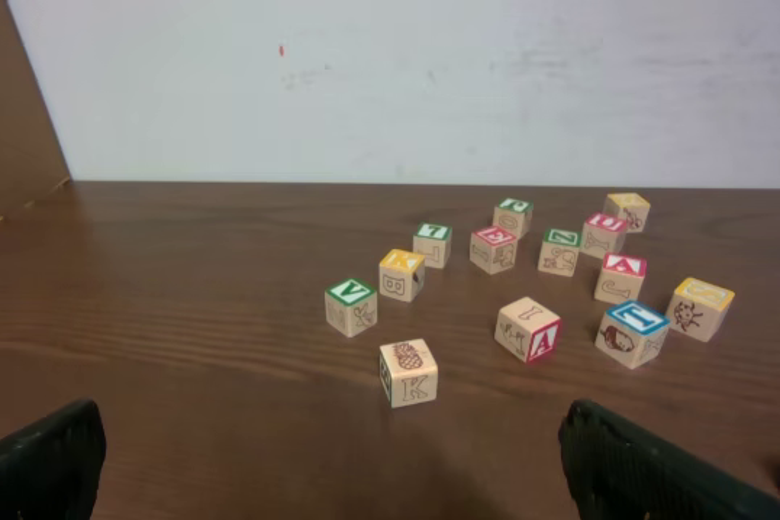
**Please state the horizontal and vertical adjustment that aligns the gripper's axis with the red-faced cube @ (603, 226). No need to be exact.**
right by 25 centimeters; down by 9 centimeters

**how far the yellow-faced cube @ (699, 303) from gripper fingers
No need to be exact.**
35 centimeters

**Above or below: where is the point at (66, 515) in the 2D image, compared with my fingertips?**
below

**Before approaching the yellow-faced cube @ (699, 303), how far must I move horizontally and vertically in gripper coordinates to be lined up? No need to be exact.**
right by 26 centimeters; down by 10 centimeters

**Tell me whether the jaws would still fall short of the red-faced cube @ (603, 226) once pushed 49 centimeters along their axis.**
no

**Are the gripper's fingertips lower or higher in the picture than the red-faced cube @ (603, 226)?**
lower

